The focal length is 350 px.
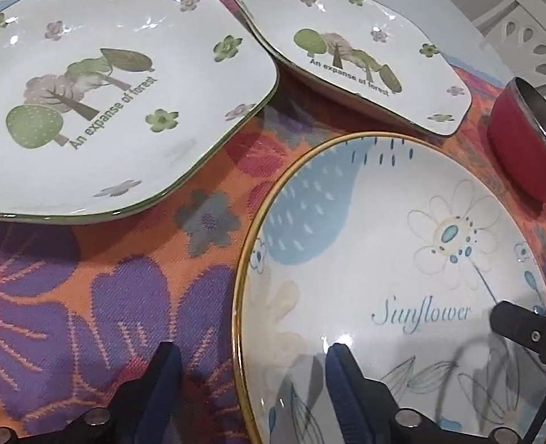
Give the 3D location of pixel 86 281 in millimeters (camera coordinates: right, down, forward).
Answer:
(-71, 22, 118)

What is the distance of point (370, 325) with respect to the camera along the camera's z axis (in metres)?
0.141

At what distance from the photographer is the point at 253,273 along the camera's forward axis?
11.0 cm

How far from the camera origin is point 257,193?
160 millimetres

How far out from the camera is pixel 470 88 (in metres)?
0.317

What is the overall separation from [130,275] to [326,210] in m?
0.086

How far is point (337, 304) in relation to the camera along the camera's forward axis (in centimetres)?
14.0

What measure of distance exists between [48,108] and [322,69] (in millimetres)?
170

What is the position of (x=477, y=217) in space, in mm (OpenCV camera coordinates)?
(124, -6, 185)

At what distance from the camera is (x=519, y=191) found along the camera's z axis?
25.4 cm

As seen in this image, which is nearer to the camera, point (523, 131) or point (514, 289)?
point (514, 289)

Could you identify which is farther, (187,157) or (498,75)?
(498,75)

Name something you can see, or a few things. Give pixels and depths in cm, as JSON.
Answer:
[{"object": "smaller forest plate", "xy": [344, 48], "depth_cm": 24.7}, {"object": "large forest plate", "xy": [84, 99], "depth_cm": 15.3}, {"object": "orange flowered cloth", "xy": [0, 291], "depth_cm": 10.3}, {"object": "round Sunflower plate", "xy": [396, 279], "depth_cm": 15.6}]

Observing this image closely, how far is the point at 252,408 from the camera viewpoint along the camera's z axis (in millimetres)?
88

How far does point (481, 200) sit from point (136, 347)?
197 mm

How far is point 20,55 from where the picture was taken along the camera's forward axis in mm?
151

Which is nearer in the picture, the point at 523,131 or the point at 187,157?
the point at 187,157

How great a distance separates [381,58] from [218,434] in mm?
288
